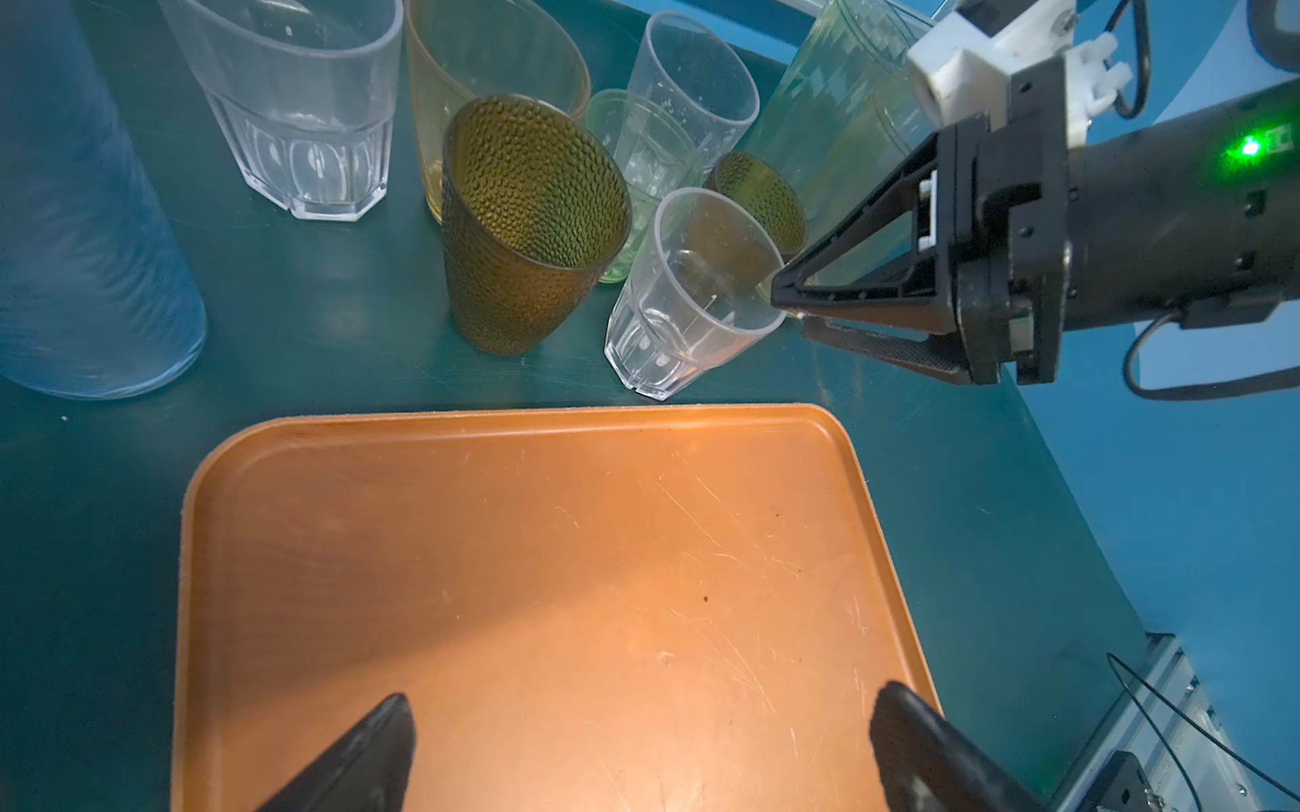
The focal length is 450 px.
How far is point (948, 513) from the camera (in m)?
0.40
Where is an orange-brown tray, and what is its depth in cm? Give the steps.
Position in the image: (563, 563)
Endpoints: (179, 612), (906, 606)
Apparent size = √((906 - 179)² + (612 - 606)²) = 727 px
Real size ≈ 38.6 cm
Distance from the camera = focal length × real size / apparent size = 450 × 38.6 / 727 = 23.9 cm
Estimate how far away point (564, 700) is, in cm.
21.1
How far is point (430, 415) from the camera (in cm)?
21.9
